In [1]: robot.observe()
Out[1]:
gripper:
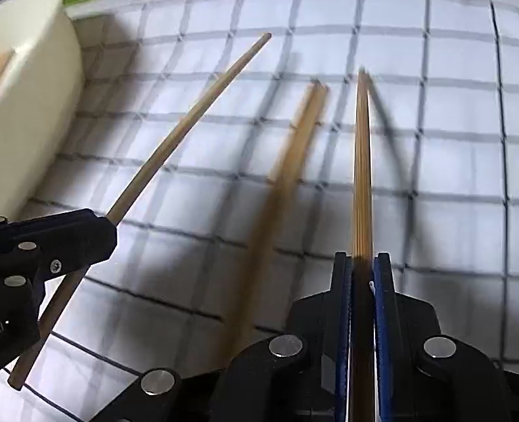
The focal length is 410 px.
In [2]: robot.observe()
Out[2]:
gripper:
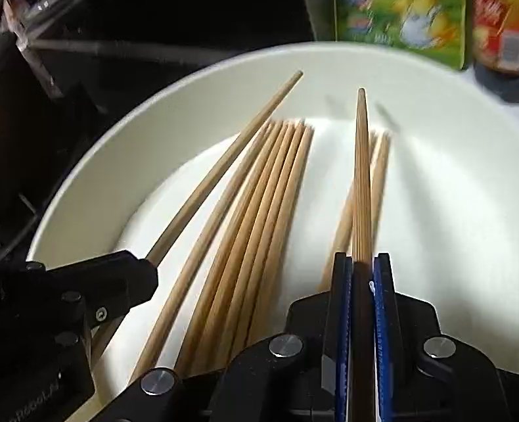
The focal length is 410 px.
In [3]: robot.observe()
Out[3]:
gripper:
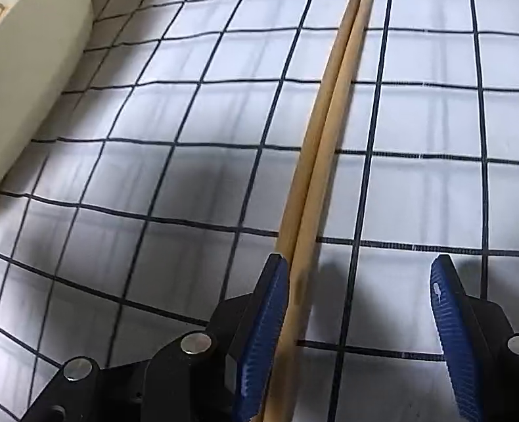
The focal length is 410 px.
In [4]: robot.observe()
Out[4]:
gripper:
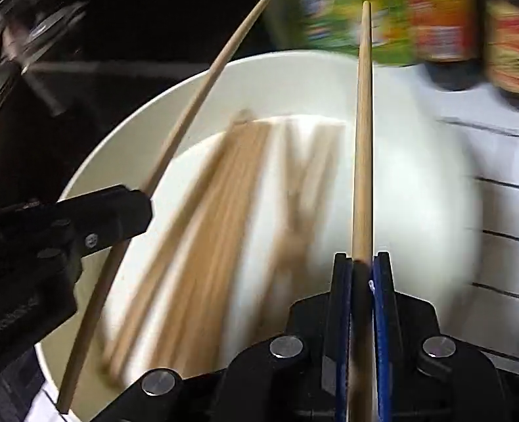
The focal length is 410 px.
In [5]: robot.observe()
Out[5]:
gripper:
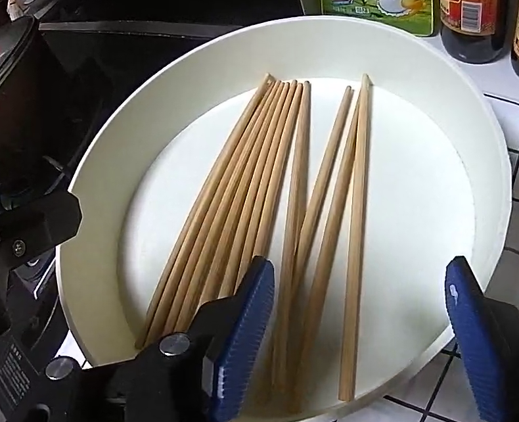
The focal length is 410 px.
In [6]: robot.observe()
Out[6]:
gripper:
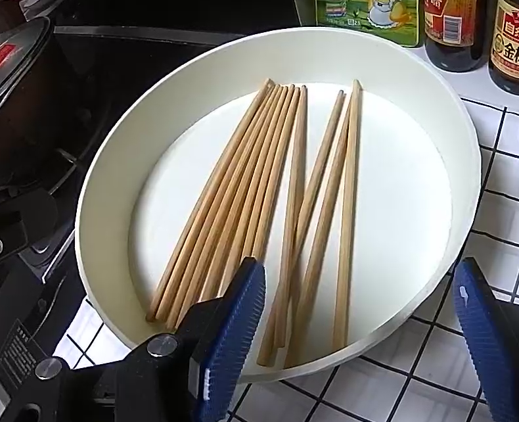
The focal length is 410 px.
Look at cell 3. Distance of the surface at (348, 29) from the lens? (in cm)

Estimated at 19.2 centimeters.

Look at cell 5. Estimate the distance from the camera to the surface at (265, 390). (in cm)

It's roughly 21.7 centimeters from the lens.

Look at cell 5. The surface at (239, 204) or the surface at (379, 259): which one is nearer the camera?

That's the surface at (379, 259).

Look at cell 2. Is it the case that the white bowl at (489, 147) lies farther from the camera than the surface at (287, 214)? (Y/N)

N.

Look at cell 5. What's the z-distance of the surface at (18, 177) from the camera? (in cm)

The camera is 35.5 centimeters from the surface at (18, 177).

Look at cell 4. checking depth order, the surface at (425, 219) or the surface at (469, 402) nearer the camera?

Closer: the surface at (469, 402)

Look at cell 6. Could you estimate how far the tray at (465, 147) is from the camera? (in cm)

Roughly 23.0 centimeters from the viewpoint.

